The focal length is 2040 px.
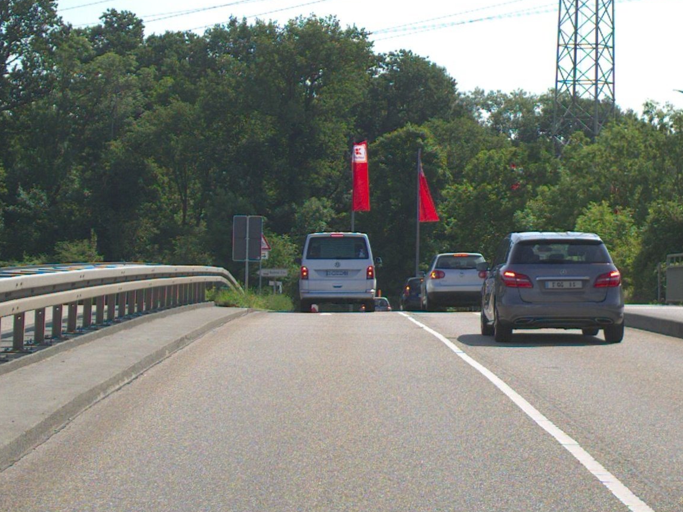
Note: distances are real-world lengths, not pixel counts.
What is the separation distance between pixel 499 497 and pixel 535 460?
6.05 feet

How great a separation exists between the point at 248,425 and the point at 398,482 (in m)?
3.36

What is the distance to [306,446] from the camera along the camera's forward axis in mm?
13431

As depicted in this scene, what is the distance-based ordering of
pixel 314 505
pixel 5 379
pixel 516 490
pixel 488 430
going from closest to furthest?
pixel 314 505, pixel 516 490, pixel 488 430, pixel 5 379

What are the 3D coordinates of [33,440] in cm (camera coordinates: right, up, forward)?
(-190, -113, 1263)

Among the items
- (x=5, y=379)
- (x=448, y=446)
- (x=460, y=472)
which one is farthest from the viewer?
(x=5, y=379)

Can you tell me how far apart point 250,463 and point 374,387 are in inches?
245

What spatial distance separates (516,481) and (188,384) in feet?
24.3

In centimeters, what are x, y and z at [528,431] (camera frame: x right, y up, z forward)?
(133, -124, 1460)

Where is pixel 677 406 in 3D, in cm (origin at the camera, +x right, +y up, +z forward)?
(275, -122, 1674)

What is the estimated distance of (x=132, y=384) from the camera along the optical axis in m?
18.0

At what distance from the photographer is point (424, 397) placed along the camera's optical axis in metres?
17.6

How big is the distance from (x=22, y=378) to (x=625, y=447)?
5484 mm

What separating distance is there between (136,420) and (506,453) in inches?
125

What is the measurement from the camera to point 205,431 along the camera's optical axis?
14.2 m

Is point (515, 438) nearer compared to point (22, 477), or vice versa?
point (22, 477)

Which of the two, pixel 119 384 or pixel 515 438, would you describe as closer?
pixel 515 438

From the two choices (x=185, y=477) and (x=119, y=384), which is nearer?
(x=185, y=477)

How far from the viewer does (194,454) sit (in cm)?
1287

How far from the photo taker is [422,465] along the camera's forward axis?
12.4 meters

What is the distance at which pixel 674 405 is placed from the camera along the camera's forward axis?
16887mm

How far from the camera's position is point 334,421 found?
600 inches

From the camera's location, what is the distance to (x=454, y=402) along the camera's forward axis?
55.9 ft
